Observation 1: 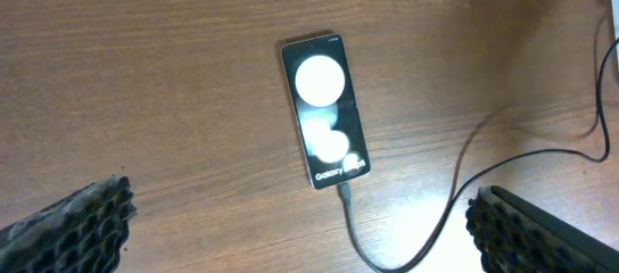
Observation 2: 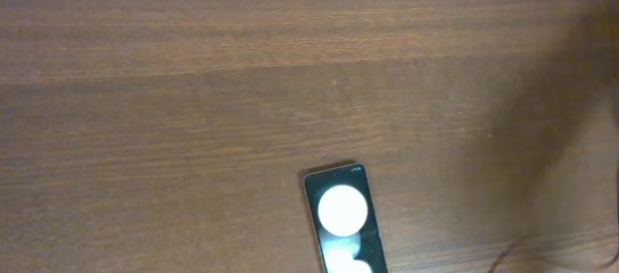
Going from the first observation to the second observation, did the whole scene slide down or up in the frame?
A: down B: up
A: down
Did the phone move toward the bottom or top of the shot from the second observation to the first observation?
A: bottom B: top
B: top
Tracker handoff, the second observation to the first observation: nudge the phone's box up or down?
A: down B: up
B: up
